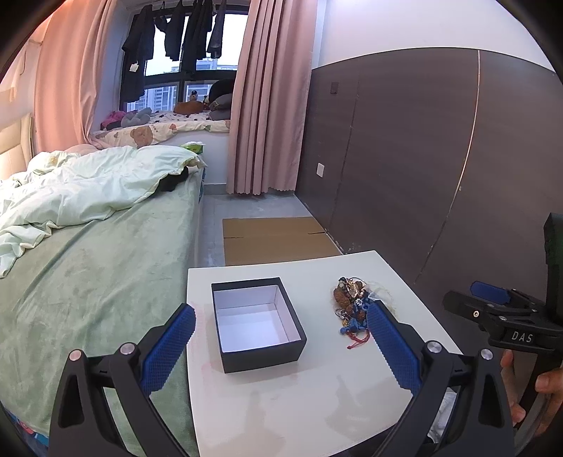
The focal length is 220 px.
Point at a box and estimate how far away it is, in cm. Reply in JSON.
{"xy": [260, 332], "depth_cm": 30.3}
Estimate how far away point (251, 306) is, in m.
0.34
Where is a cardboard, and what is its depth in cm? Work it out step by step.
Location: (264, 240)
Endpoints: (223, 242), (328, 236)
Apparent size = √((328 - 223)² + (242 - 236)²) = 105 px
Actual size ≈ 68.7 cm
Distance = focal length · actual size / apparent size = 220 · 68.7 / 105 = 143.9 cm
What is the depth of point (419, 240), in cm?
73.7
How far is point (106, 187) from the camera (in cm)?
52.1
